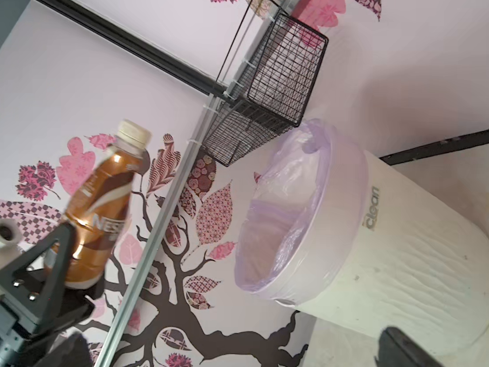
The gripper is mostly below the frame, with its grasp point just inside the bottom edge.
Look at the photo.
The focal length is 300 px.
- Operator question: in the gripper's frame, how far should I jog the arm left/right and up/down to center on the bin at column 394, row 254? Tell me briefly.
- Move 19.4 centimetres to the right and 14.8 centimetres down.
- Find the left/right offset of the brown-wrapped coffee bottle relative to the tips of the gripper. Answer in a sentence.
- With respect to the gripper tips, the lateral displacement of the brown-wrapped coffee bottle is 13.0 centimetres to the left.
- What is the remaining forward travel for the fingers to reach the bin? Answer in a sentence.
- Along the tool axis, the bin sits beyond the tool tip by 21.0 centimetres.
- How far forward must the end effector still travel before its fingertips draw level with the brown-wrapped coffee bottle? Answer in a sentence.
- Looking down the gripper's axis, the fingertips are behind the brown-wrapped coffee bottle by 19.4 centimetres.
